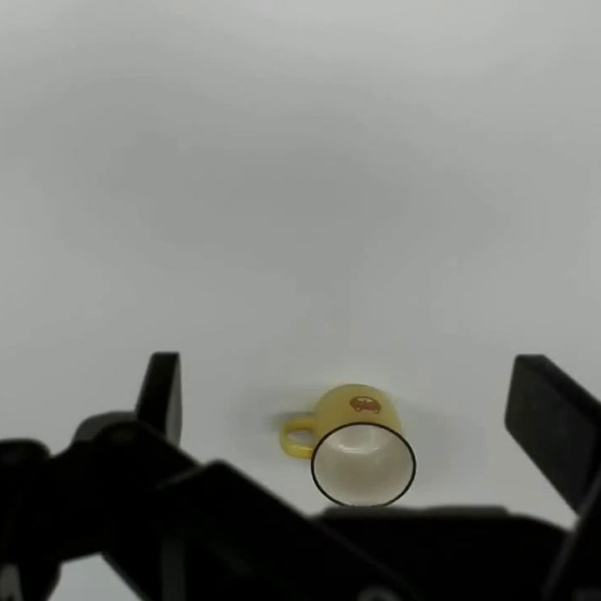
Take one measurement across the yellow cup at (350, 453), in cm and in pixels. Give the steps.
Real span ≈ 9.9 cm
Opposite edges: (314, 480), (398, 419)
Span in the image = √((398 − 314)² + (480 − 419)²) = 104 px
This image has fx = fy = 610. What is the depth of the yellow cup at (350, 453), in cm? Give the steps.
Depth = focal length × real span / span in the image = 610 × 9.9 / 104 = 58.1 cm
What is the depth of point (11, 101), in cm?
56.4
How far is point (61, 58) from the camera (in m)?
0.546
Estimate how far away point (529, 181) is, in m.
0.545
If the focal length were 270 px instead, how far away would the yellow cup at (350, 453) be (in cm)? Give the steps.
Depth = focal length × real span / span in the image = 270 × 9.9 / 104 = 25.7 cm
